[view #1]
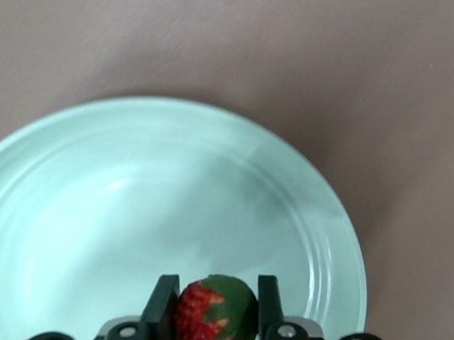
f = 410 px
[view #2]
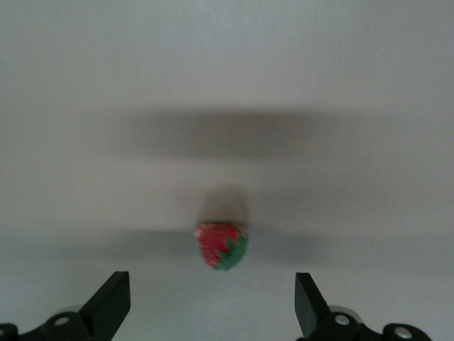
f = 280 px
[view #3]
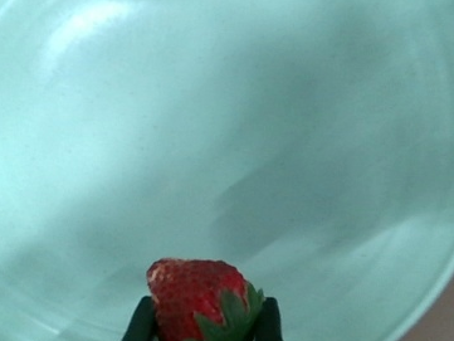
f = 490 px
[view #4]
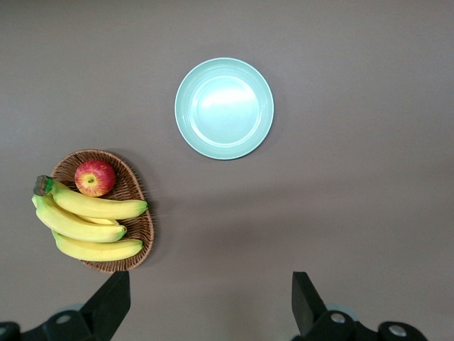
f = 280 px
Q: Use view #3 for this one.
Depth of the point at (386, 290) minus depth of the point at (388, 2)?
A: 32 mm
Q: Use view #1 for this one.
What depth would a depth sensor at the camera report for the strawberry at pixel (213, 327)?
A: 138 mm
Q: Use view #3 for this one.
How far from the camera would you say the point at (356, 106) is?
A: 157 mm
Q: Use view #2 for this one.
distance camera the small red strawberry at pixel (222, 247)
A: 171 mm
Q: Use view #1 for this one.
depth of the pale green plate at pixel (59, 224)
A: 195 mm
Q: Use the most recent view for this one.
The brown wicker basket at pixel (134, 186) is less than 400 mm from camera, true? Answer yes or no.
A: no
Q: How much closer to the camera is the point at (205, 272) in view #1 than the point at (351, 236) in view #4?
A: 385 mm
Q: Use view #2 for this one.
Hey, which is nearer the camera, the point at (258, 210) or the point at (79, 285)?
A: the point at (258, 210)
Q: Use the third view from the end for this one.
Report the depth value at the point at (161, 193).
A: 185 mm
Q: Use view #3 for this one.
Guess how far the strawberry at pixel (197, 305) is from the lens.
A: 137 mm
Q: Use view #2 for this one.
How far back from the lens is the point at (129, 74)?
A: 158 mm
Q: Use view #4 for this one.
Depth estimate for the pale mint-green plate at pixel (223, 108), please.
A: 560 mm
